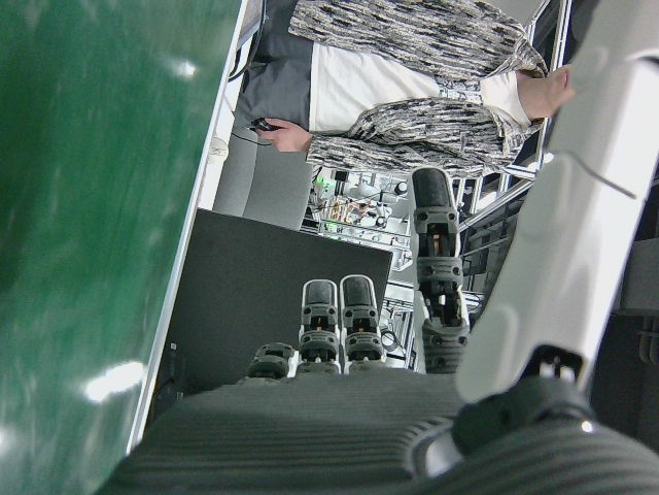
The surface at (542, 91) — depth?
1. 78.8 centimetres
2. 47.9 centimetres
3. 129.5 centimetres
3

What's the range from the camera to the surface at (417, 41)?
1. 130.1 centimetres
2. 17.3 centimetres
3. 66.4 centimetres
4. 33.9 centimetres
1

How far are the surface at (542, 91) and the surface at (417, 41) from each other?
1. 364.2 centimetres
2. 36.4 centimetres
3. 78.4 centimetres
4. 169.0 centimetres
2

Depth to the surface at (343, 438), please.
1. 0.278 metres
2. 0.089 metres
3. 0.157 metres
2

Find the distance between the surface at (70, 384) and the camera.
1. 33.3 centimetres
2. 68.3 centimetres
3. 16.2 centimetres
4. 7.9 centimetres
3

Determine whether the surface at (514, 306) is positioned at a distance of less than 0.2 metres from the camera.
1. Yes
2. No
1

